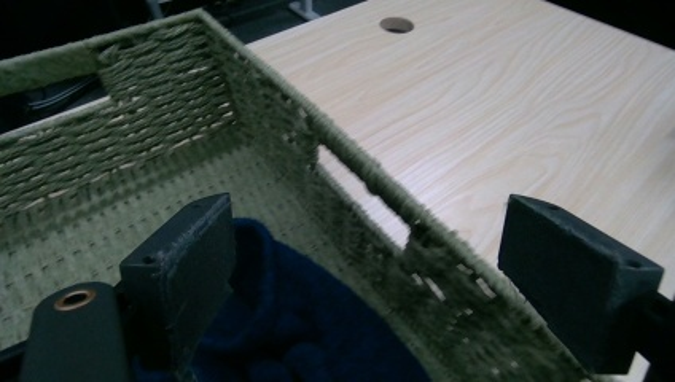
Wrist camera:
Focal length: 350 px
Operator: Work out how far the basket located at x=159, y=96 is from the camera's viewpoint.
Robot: approximately 11.2 inches
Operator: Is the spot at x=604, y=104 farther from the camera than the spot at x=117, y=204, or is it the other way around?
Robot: the spot at x=604, y=104
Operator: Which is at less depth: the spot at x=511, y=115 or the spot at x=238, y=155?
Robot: the spot at x=238, y=155
